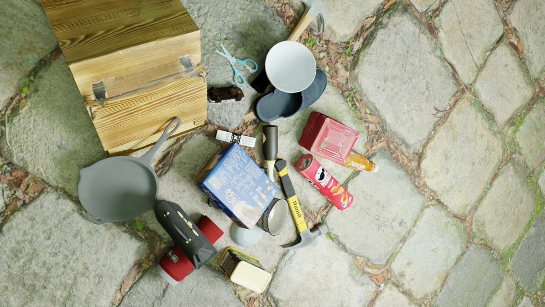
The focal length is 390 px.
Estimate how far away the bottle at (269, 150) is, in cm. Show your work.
Opposite edges: (271, 125), (271, 180)
Actual size across the view ≈ 16.7 cm
Size in the image = 180 − 125 = 55 px
Depth = focal length × actual size / size in the image = 390 × 16.7 / 55 = 118.4 cm
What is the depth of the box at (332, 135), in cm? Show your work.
Opposite edges: (304, 127), (352, 150)
Actual size across the view ≈ 16.8 cm
Size in the image = √((352 − 304)² + (150 − 127)²) = 53 px
Depth = focal length × actual size / size in the image = 390 × 16.8 / 53 = 123.6 cm
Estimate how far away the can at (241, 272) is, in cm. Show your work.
Opposite edges: (219, 258), (269, 283)
Actual size across the view ≈ 16.9 cm
Size in the image = √((269 − 219)² + (283 − 258)²) = 56 px
Depth = focal length × actual size / size in the image = 390 × 16.9 / 56 = 117.7 cm
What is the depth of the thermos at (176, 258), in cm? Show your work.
Opposite edges: (162, 278), (216, 224)
Actual size across the view ≈ 21.6 cm
Size in the image = √((216 − 162)² + (278 − 224)²) = 76 px
Depth = focal length × actual size / size in the image = 390 × 21.6 / 76 = 110.8 cm
